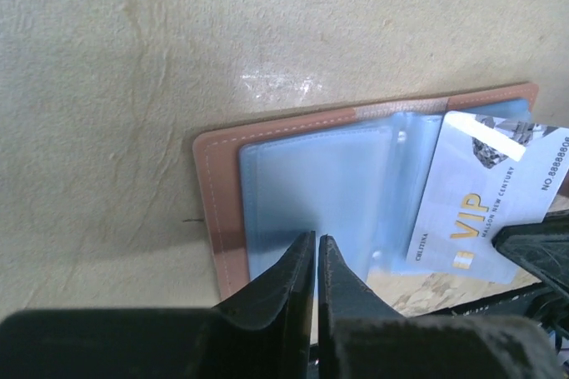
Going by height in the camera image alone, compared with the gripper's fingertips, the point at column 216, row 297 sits lower.
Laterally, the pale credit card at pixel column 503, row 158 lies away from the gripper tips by 8.0 centimetres right.
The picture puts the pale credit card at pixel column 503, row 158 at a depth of 15.2 centimetres.
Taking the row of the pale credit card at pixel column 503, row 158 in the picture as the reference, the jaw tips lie below it.
